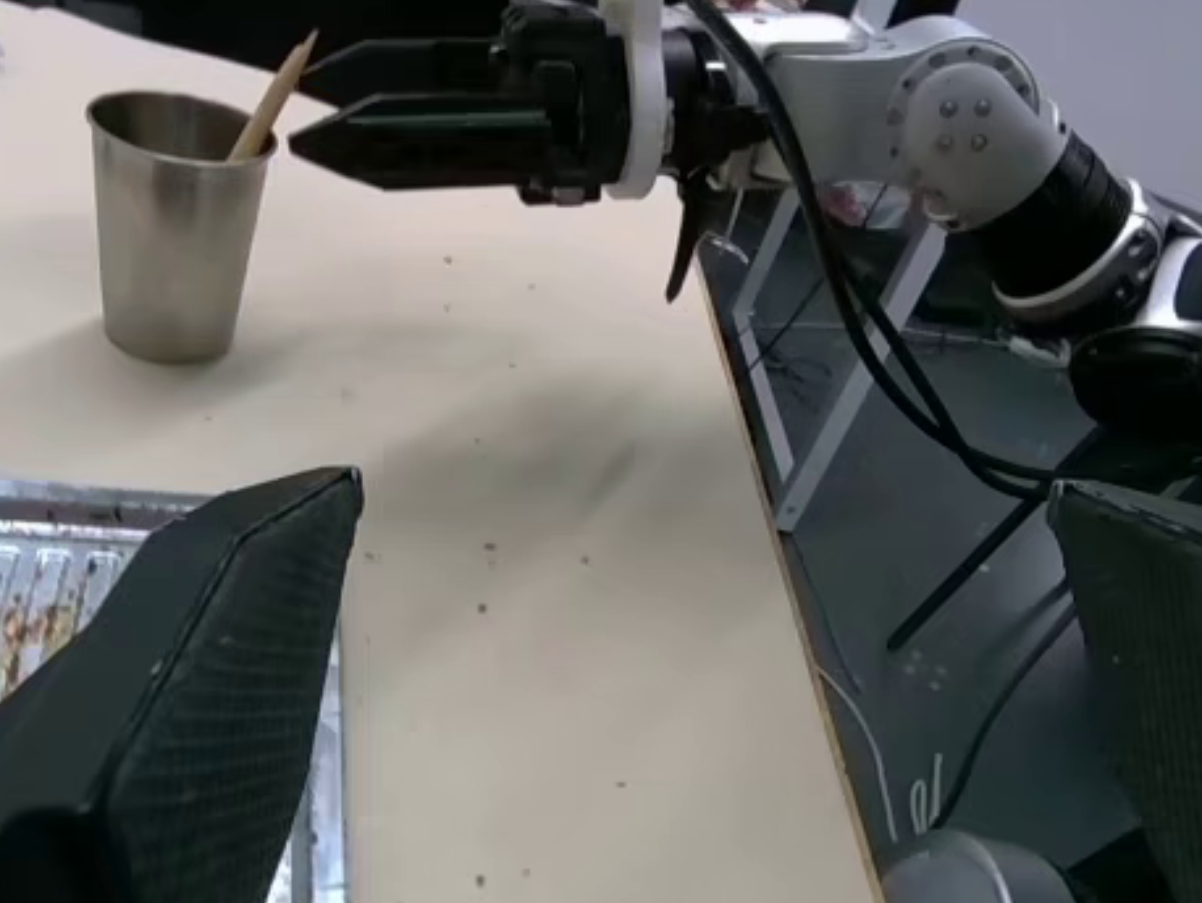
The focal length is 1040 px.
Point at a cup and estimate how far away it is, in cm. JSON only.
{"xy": [177, 208], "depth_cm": 35.3}
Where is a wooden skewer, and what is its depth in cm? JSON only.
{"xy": [253, 137], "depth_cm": 37.2}
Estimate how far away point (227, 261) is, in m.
0.37
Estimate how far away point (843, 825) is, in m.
0.29
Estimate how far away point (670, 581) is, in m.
0.36
